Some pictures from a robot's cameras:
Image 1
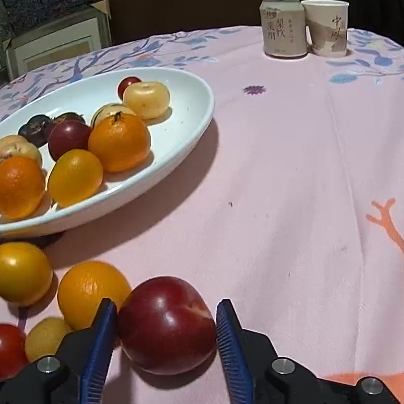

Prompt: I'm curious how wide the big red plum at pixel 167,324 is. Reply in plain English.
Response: A grasp on the big red plum at pixel 167,324 requires a jaw opening of about 3.8 centimeters.

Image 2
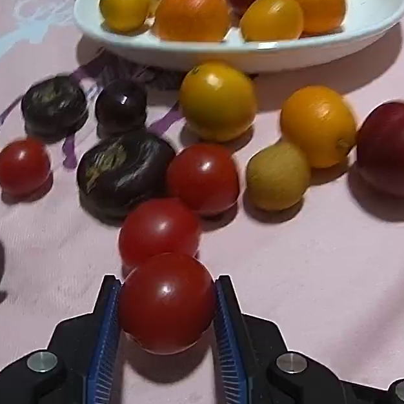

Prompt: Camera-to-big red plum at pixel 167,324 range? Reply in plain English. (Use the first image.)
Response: The big red plum at pixel 167,324 sits 10.7 centimeters from the camera.

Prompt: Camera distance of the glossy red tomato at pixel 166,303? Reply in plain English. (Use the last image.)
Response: The glossy red tomato at pixel 166,303 is at a depth of 10.5 centimeters.

